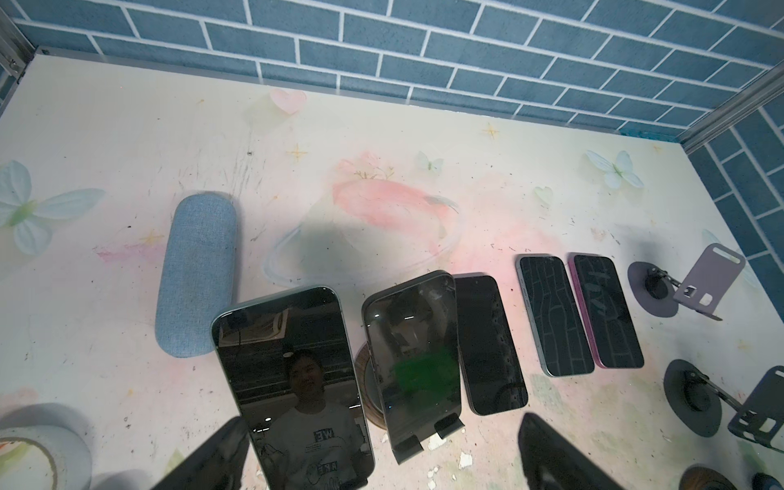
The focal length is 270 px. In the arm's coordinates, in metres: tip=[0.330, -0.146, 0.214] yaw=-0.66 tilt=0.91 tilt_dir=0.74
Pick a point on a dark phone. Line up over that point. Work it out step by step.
Dark phone: pixel (496, 390)
Where the gripper would land: (345, 415)
Offset right in the picture: about 0.180 m
Offset up in the picture: about 0.017 m
Picture right, in the arm's axes = (cos(yaw), sin(yaw)) = (cos(-0.66), sin(-0.66)) = (0.790, -0.613)
Picture up, in the arm's axes = (-sin(yaw), cos(yaw)) = (0.613, 0.790)
Move = offset right * picture right + offset up * picture up = 0.180 * (0.790, -0.613) + 0.017 * (0.613, 0.790) = (0.153, -0.097) m
New position = tip + move = (0.330, -0.146) + (0.153, -0.097) = (0.483, -0.243) m
Distance to move = sqrt(0.153^2 + (-0.097)^2) = 0.181 m
Lined up to begin with (within 0.02 m)? 0.181 >= 0.02, so no
